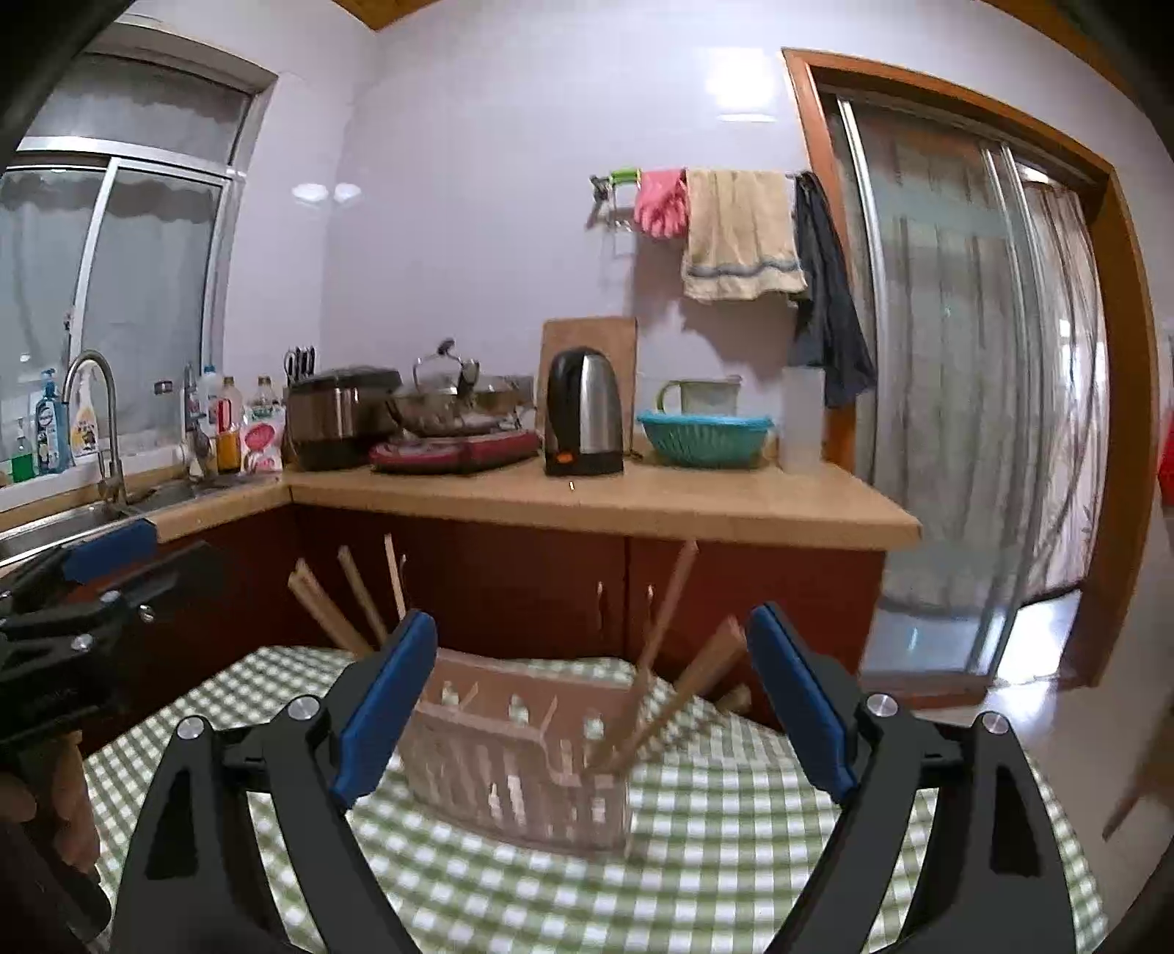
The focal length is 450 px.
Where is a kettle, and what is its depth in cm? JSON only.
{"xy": [585, 422], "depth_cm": 77.1}
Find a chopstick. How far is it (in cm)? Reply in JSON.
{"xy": [303, 584], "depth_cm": 23.0}
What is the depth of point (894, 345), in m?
1.119
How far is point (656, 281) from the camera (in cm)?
106.0
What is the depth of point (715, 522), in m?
0.561
